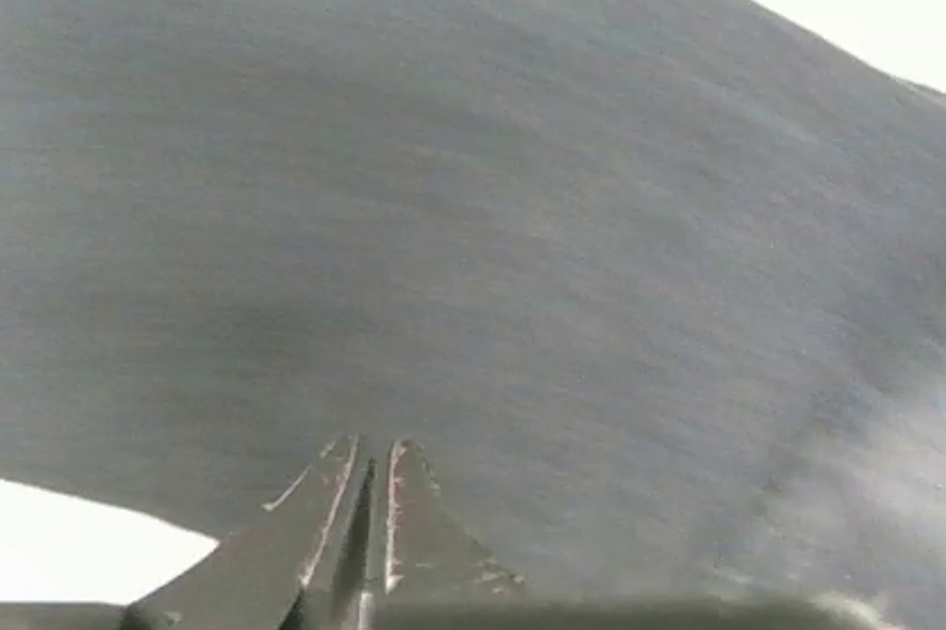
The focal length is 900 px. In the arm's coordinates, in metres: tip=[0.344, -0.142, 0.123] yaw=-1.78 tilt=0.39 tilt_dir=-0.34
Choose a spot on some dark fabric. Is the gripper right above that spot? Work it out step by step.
Dark fabric: at (335, 142)
Spot straight below the gripper: (369, 218)
Offset right in the image ≈ -0.009 m
Offset up in the image ≈ 0.023 m
Image right, in the arm's axes = (cos(yaw), sin(yaw)) = (cos(-1.78), sin(-1.78)) = (-0.208, -0.978)
Image up, in the arm's axes = (-sin(yaw), cos(yaw)) = (0.978, -0.208)
Move = offset right * image right + offset up * image up = -0.009 * (-0.208, -0.978) + 0.023 * (0.978, -0.208) = (0.024, 0.004) m
Goal = tip + move = (0.344, -0.142) + (0.024, 0.004) = (0.368, -0.138) m
Distance to move = sqrt(0.024^2 + 0.004^2) = 0.024 m
Lined up (within 0.02 m)? 0.024 >= 0.02, so no
